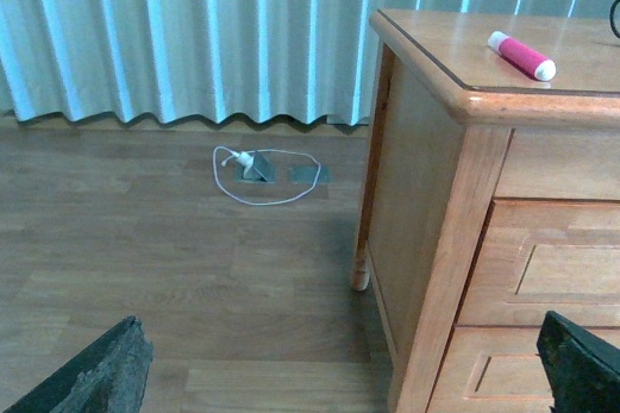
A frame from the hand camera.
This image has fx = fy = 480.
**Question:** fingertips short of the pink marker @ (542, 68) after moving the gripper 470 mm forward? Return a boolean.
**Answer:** False

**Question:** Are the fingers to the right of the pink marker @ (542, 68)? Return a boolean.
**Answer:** False

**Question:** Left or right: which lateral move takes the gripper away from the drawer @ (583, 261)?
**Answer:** left

